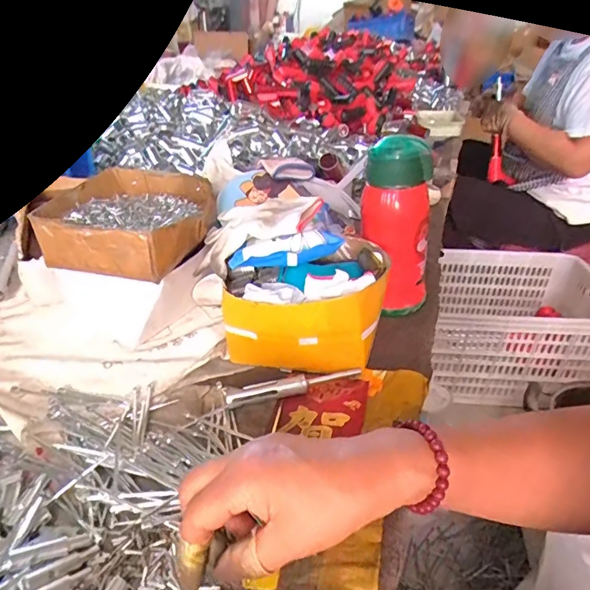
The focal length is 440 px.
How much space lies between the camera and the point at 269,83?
1.248 m

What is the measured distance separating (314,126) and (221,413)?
37.93 inches

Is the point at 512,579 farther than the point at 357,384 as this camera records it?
Yes

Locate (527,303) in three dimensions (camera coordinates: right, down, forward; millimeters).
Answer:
(754, 26, 1440)

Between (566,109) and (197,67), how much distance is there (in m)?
1.751

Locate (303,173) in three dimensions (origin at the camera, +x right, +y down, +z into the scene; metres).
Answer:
(0.012, -0.185, 0.677)

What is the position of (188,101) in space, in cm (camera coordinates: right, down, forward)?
(-25.3, -46.0, 105.7)

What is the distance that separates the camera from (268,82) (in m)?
1.246

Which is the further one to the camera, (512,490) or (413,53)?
(413,53)

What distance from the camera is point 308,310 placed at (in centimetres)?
42.4

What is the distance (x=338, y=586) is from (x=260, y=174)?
0.525 m

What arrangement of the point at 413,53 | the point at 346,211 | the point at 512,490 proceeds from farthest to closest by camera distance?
the point at 413,53 → the point at 346,211 → the point at 512,490

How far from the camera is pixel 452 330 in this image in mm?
1101

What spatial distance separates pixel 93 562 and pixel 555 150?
1.247 meters

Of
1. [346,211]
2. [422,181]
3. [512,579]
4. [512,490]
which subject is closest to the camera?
[512,490]

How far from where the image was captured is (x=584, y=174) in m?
1.229

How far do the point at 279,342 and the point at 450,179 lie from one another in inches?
28.38

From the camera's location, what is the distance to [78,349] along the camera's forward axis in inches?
20.99

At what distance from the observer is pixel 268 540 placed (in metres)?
0.267

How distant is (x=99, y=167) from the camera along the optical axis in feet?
2.791

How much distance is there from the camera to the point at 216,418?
1.381 ft

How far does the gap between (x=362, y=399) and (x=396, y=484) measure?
16.4 cm
